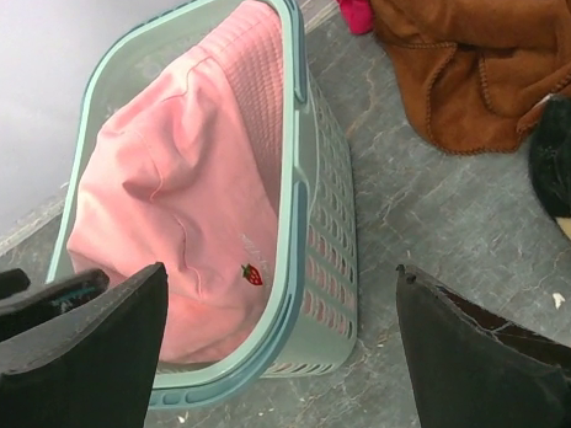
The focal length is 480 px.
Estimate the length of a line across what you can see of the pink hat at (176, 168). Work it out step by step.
True size ≈ 20.4 cm
Opposite edges: (166, 360), (182, 56)
Apparent size = √((182 − 166)² + (360 − 56)²) = 304 px
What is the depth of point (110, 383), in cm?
10.2
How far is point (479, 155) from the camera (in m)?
0.40
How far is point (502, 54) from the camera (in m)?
0.39
